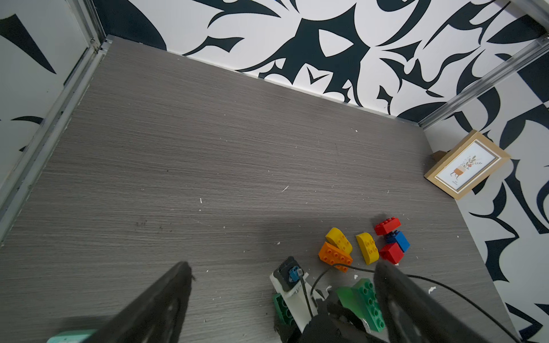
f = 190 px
How far would my fingertips travel in a straight line to get to the orange brick located at <334, 256> in cm? A rough figure will do. -> about 35 cm
